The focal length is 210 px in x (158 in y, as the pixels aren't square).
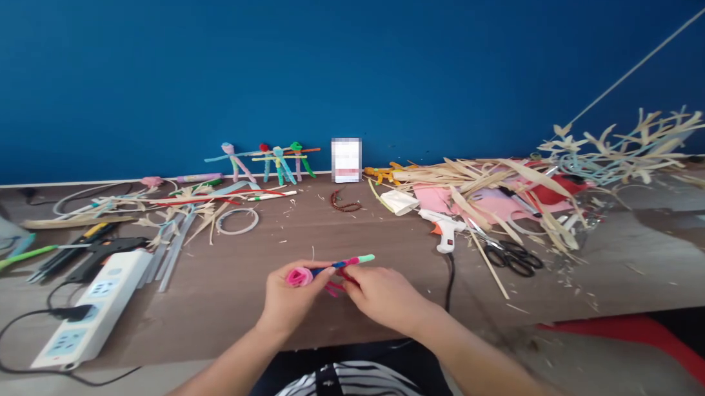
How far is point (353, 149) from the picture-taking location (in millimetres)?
512

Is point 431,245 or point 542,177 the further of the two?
point 542,177

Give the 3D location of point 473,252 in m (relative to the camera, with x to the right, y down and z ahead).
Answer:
(0.242, 0.146, 0.442)

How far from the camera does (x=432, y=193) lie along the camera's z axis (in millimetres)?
557

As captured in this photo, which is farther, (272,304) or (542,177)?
(542,177)

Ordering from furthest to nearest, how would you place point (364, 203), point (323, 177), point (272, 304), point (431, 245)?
point (323, 177), point (364, 203), point (431, 245), point (272, 304)

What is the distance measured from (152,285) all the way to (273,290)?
0.915 feet

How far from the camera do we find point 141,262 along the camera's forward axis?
361 millimetres

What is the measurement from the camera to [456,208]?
52.2 cm

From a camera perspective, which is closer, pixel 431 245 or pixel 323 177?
pixel 431 245

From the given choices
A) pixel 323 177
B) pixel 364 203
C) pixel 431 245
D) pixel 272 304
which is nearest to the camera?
pixel 272 304

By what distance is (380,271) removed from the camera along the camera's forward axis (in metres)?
0.275

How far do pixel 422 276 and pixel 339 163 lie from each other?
0.368 m

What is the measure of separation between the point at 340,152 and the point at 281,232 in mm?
284

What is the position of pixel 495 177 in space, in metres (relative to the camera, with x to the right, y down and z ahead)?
(0.377, -0.073, 0.575)

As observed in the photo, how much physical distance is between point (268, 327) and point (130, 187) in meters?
0.600

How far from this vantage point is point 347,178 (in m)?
0.556

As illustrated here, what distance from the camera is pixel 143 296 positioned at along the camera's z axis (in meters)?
0.339

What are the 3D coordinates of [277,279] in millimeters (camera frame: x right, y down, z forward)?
(-92, 133, 256)

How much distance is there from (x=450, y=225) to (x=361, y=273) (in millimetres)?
273

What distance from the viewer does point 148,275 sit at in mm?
360

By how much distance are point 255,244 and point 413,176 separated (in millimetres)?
450

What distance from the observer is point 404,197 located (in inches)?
20.04
